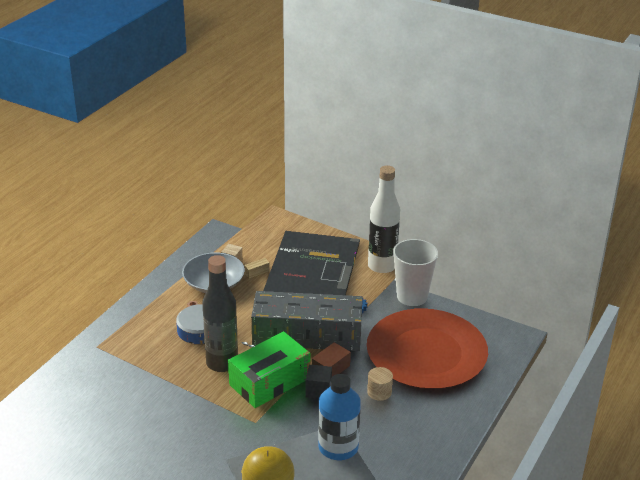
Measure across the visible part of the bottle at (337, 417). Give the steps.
True size ≈ 6.1 cm
Edges: (319, 417), (359, 417)
Apparent size = 359 − 319 = 40 px
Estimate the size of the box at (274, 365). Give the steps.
True size ≈ 14.8 cm
Edges: (233, 388), (305, 349)
Apparent size = √((305 − 233)² + (388 − 349)²) = 82 px
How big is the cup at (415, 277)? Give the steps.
True size ≈ 13.0 cm
Edges: (415, 239), (415, 305)
Apparent size = 305 − 239 = 66 px
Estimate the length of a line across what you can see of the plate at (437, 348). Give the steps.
True size ≈ 22.4 cm
Edges: (367, 348), (487, 348)
Apparent size = 487 − 367 = 120 px
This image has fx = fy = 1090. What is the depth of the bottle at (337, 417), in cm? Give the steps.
Depth = focal length × true size ÷ apparent size = 1090 × 6.1 ÷ 40 = 166.2 cm
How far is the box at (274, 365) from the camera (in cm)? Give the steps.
Depth = focal length × true size ÷ apparent size = 1090 × 14.8 ÷ 82 = 196.7 cm
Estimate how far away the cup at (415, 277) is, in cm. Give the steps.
Depth = focal length × true size ÷ apparent size = 1090 × 13.0 ÷ 66 = 214.7 cm
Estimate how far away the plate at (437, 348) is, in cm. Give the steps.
Depth = focal length × true size ÷ apparent size = 1090 × 22.4 ÷ 120 = 203.5 cm
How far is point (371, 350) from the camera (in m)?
2.019
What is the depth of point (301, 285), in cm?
218.3
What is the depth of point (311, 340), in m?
2.028
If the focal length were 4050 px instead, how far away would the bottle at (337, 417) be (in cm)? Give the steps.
Depth = focal length × true size ÷ apparent size = 4050 × 6.1 ÷ 40 = 617.6 cm
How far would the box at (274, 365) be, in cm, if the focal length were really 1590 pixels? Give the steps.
Depth = focal length × true size ÷ apparent size = 1590 × 14.8 ÷ 82 = 287.0 cm
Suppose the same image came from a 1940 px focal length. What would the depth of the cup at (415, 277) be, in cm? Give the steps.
Depth = focal length × true size ÷ apparent size = 1940 × 13.0 ÷ 66 = 382.1 cm
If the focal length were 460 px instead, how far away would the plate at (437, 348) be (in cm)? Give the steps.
Depth = focal length × true size ÷ apparent size = 460 × 22.4 ÷ 120 = 85.9 cm
